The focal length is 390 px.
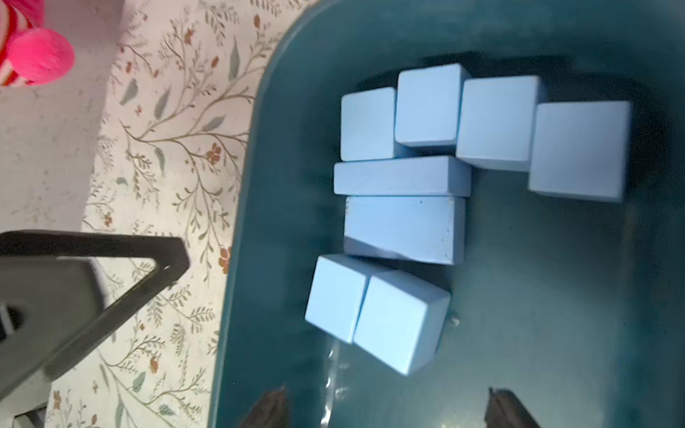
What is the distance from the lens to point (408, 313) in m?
0.16

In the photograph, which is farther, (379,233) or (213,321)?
(213,321)

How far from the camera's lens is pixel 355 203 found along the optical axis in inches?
7.73

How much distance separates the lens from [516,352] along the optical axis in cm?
16.4

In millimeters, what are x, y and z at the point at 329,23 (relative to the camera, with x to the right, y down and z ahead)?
(-4, -75, 160)

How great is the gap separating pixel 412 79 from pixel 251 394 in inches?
6.10

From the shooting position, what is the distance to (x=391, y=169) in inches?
6.74

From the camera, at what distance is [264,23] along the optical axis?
28.0cm

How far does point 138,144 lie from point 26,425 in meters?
0.35

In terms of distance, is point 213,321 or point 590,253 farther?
point 213,321

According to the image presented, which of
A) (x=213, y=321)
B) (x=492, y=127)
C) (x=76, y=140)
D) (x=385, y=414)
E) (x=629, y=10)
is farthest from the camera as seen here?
(x=76, y=140)

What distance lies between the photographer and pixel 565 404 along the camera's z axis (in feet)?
0.49

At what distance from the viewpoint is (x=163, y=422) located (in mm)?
326

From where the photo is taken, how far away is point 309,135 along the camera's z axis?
19.3 cm

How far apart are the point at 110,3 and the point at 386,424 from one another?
477mm

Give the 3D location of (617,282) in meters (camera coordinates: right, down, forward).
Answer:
(0.107, 0.025, 0.139)

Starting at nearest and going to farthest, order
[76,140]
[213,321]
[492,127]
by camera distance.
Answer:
[492,127] < [213,321] < [76,140]

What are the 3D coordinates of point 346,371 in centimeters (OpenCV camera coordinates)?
(0.4, 7.9, 21.5)

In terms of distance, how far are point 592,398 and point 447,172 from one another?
0.330 ft

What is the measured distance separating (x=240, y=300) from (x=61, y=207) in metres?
0.41

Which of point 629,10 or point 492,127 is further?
point 492,127

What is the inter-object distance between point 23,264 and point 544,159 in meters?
0.15

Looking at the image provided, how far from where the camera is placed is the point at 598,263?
144 millimetres
